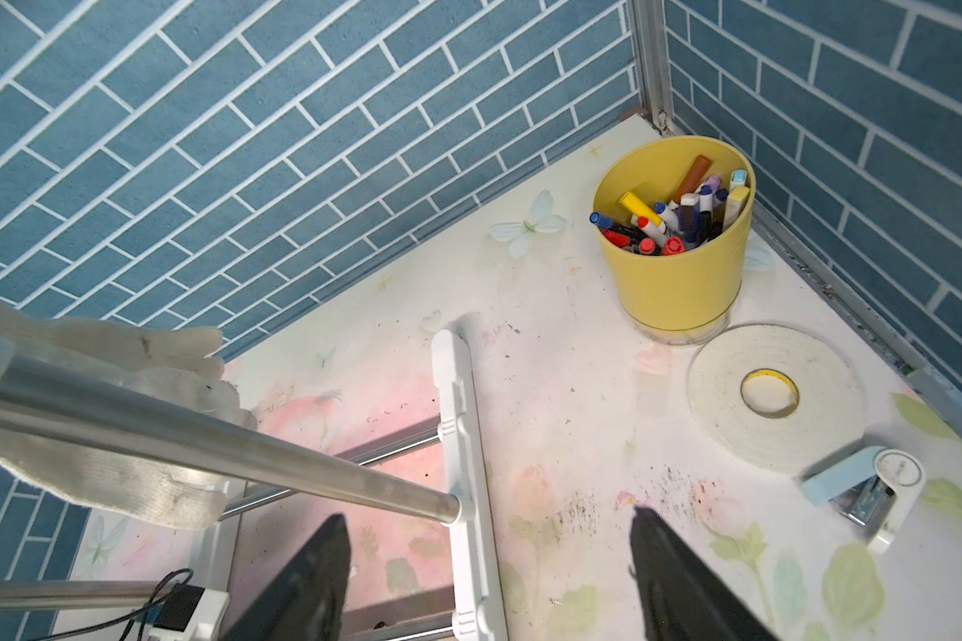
Prompt: How wide is the white tape roll, so I know how far to open the claw?
Response: 4.9 inches

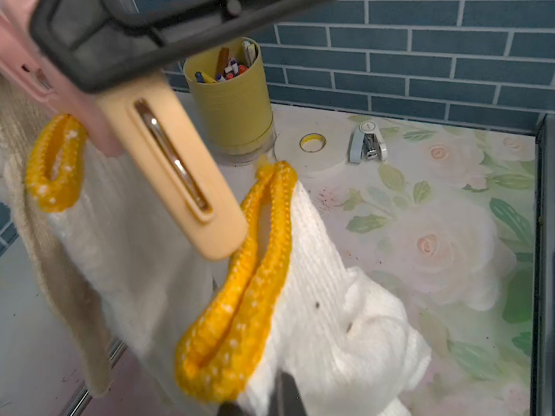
Prompt: How wide is the tape roll at pixel x=311, y=145, so I know how far to open the claw?
Response: 4.6 inches

